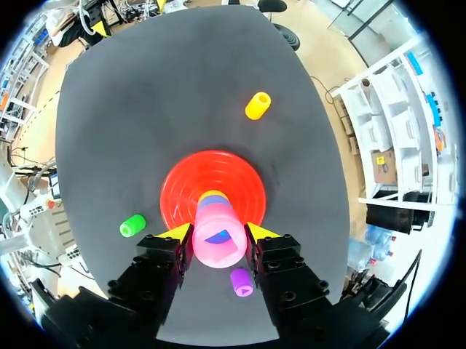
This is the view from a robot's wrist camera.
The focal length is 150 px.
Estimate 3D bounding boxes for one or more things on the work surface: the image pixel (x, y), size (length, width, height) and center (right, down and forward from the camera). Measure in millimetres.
1. green cylinder: [133, 225], [27, 24, 54], [-157, 84, 203] mm
2. yellow cylinder: [258, 105], [30, 30, 51], [40, -111, 235] mm

